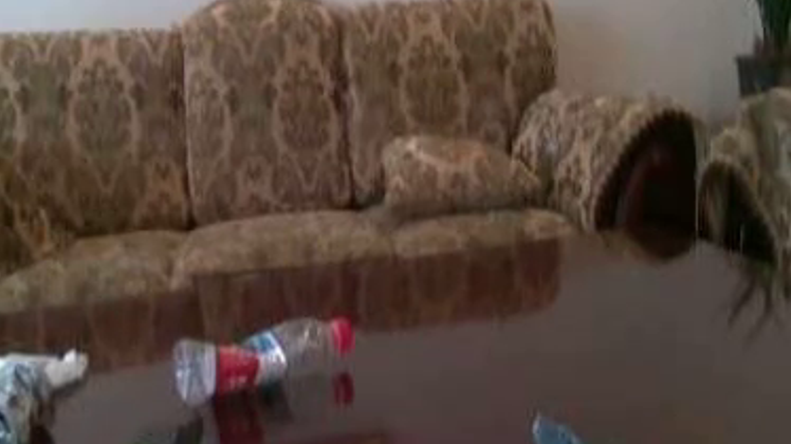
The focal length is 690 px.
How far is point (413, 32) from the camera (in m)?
2.277
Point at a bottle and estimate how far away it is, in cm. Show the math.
Position in the image: (295, 345)
Opposite edges: (176, 374), (351, 343)
Size in the image = sqrt((351 - 176)^2 + (374 - 343)^2) = 178 px
Actual size ≈ 22.0 cm
Distance = focal length * actual size / size in the image = 690 * 22.0 / 178 = 85.3 cm
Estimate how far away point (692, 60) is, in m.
2.676
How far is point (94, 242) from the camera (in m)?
2.007
